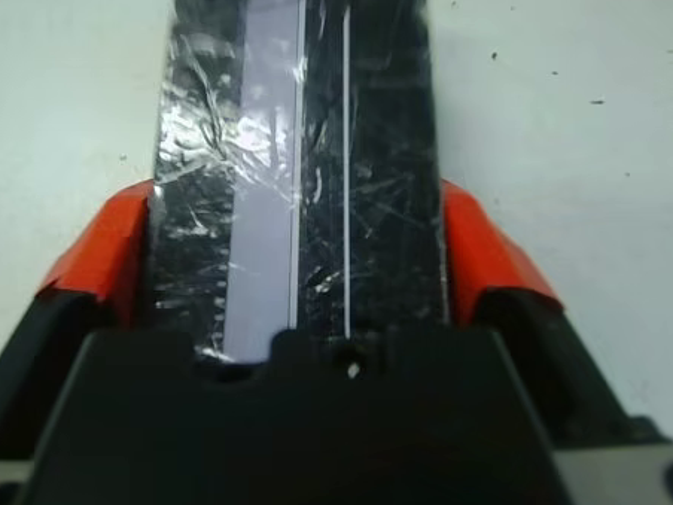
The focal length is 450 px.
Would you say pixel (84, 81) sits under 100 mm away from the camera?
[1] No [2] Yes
1
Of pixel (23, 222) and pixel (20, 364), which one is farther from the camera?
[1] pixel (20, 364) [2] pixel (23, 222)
2
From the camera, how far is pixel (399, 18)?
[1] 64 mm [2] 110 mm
2
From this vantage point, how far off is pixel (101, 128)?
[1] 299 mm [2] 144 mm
2
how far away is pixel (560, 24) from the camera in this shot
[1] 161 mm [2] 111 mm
1
